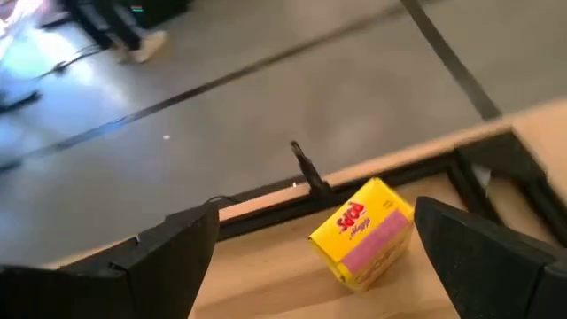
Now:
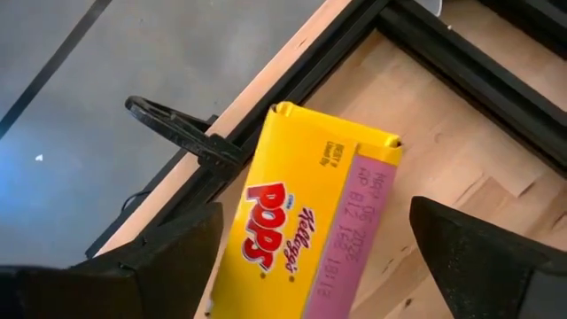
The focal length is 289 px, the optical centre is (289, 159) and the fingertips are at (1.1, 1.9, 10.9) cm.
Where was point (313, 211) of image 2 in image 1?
[370, 220]
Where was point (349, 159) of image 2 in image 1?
[393, 209]
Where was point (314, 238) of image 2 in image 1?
[366, 229]
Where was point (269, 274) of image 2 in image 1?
[343, 233]
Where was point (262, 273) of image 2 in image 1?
[340, 232]
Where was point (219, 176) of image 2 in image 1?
[315, 205]
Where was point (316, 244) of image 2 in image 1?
[366, 231]
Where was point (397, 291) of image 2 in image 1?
out of view
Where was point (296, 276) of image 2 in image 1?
[352, 239]
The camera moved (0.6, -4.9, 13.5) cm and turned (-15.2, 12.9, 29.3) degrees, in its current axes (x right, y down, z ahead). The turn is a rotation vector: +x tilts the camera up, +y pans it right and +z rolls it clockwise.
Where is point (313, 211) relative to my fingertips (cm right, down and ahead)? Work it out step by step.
In image 1: (370, 220)
Lens distortion: small
With the camera's turn undone = (370, 220) rotated by (15.2, -12.9, -29.3) degrees = (305, 115)
Disparity in y = 115 − 211 = -96 px
Pixels from centre = 115 − 159 = -44 px
Depth = (focal length × move down − pixels from centre × move ahead) ÷ disparity = (289 × (-4.9) − (-44) × 13.5) ÷ (-96) = (-1416.1 − (-594)) ÷ (-96) = -822.1 ÷ (-96) = 8.6 cm
Right of the camera = (x − centre x) × depth ÷ focal length = (313 − 289) × 8.6 ÷ 289 = 0.7 cm
Down from the camera = (y − centre y) × depth ÷ focal length = (211 − 159) × 8.6 ÷ 289 = 1.5 cm
Offset = (right, down, depth) − fingertips = (0.7, 1.5, 8.6) − (1.1, 1.9, 10.9) = (-0.4, -0.4, -2.3) cm
Between the fingers? maybe
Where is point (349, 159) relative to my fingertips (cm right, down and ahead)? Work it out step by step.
In image 1: (393, 209)
Lens distortion: small
With the camera's turn undone = (393, 209) rotated by (15.2, -12.9, -29.3) degrees = (318, 95)
Disparity in y = 95 − 159 = -64 px
Pixels from centre = 95 − 159 = -64 px
Depth = (focal length × move down − pixels from centre × move ahead) ÷ disparity = (289 × (-4.9) − (-64) × 13.5) ÷ (-64) = (-1416.1 − (-864)) ÷ (-64) = -552.1 ÷ (-64) = 8.6 cm
Right of the camera = (x − centre x) × depth ÷ focal length = (349 − 289) × 8.6 ÷ 289 = 1.8 cm
Down from the camera = (y − centre y) × depth ÷ focal length = (159 − 159) × 8.6 ÷ 289 = 0.0 cm
Offset = (right, down, depth) − fingertips = (1.8, 0.0, 8.6) − (1.1, 1.9, 10.9) = (0.7, -1.9, -2.3) cm
Between the fingers? no
